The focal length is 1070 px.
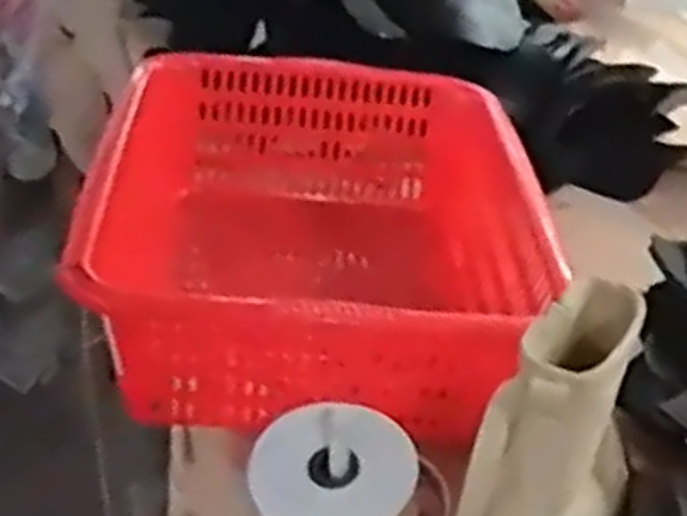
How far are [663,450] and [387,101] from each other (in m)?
0.446

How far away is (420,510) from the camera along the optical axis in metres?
0.644

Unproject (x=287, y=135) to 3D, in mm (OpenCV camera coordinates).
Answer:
(-54, -118, 1028)

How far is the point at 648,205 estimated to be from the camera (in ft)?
3.584

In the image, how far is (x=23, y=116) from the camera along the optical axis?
180.4 centimetres

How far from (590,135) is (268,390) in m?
0.563

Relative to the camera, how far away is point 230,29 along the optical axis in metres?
1.162

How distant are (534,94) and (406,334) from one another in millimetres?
499

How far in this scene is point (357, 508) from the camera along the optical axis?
608 millimetres

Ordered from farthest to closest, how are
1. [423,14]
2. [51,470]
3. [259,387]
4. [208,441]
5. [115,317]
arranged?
1. [51,470]
2. [423,14]
3. [208,441]
4. [259,387]
5. [115,317]

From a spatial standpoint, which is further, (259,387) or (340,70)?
(340,70)

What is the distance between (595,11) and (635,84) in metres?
0.484

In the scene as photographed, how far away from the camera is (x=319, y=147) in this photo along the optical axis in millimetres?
1034

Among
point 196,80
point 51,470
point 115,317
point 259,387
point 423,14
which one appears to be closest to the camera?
point 115,317

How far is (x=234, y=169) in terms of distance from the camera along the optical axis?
1030 mm

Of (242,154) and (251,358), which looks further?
(242,154)

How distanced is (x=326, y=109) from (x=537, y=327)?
1.713ft

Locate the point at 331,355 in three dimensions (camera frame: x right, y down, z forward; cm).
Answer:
(-0.7, 6.2, 69.4)

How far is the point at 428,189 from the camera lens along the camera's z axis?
3.394 ft

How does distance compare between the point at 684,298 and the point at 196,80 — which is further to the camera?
the point at 196,80

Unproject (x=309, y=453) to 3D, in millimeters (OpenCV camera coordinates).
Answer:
(-19, 110, 613)

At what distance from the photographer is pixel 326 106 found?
1.020 meters

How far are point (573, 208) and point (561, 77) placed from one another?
150 millimetres
